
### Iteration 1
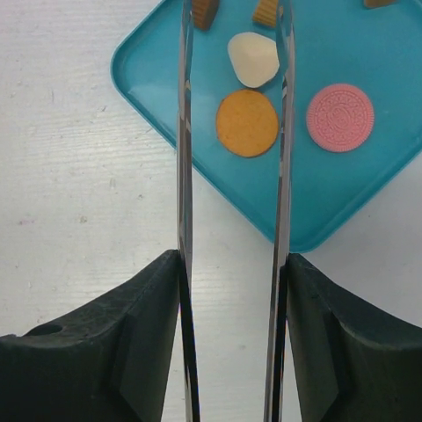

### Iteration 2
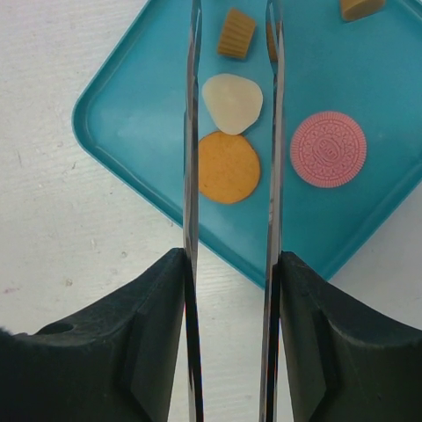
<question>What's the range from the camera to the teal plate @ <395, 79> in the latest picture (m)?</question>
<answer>Somewhere near 0.224 m.</answer>
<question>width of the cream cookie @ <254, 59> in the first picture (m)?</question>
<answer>It's about 0.029 m across.</answer>
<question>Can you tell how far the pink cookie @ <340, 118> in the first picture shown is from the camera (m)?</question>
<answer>Depth: 0.253 m.</answer>
